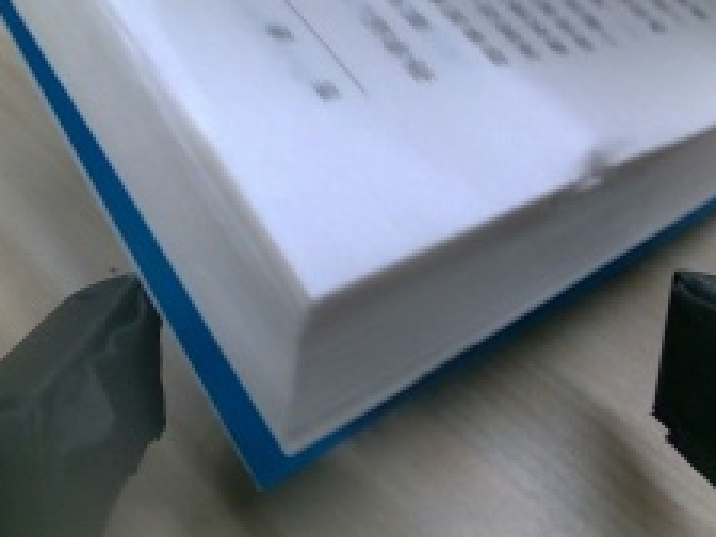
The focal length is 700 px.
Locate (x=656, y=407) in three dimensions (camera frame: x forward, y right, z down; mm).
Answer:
(113, 49, 23)

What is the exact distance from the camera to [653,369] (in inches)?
4.81

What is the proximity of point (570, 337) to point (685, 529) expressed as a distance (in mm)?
36

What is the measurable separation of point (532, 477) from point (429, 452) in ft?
0.055

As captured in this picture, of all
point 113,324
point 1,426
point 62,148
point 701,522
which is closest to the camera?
point 1,426

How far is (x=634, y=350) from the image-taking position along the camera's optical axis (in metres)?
0.124

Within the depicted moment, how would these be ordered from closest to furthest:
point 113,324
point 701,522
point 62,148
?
point 113,324 < point 701,522 < point 62,148

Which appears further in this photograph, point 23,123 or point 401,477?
point 23,123

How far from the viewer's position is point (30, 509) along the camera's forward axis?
2.32 inches

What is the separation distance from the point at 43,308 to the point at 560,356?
96 millimetres

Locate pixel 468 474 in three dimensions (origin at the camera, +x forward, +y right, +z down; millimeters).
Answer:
(112, 18, 33)

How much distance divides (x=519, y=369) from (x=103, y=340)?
0.244 ft

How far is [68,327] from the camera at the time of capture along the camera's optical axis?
74 millimetres

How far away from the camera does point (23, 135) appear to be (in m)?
0.157

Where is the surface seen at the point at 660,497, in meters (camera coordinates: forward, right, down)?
(0.110, 0.048, 0.036)

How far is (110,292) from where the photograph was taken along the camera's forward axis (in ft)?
0.281

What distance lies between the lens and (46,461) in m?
0.060

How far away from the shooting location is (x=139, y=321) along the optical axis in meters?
0.084

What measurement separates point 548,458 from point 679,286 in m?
0.038

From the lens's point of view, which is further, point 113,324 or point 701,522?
point 701,522

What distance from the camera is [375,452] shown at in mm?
114

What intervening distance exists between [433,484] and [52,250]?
8.7cm

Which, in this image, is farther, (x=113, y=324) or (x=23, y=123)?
(x=23, y=123)
